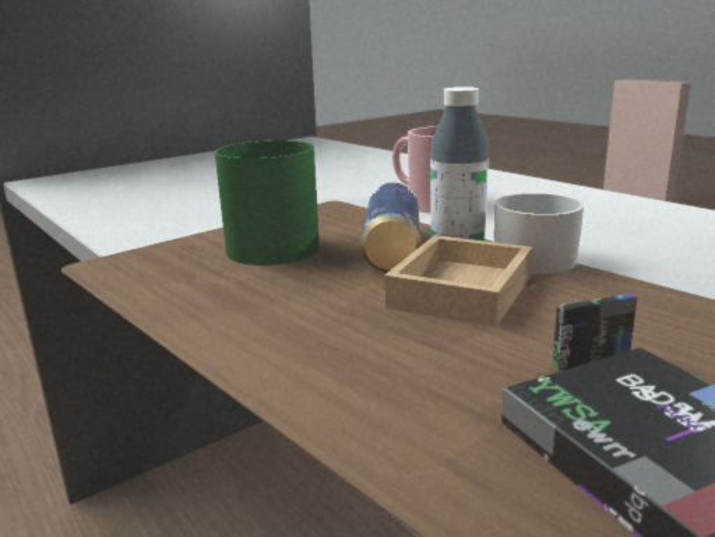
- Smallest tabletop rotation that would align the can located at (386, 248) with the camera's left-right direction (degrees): 86
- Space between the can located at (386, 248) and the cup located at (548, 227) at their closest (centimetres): 6.7
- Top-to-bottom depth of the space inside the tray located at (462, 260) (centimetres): 2.0
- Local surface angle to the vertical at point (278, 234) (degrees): 0
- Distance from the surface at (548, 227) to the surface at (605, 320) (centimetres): 15.6
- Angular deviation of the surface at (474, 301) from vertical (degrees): 0
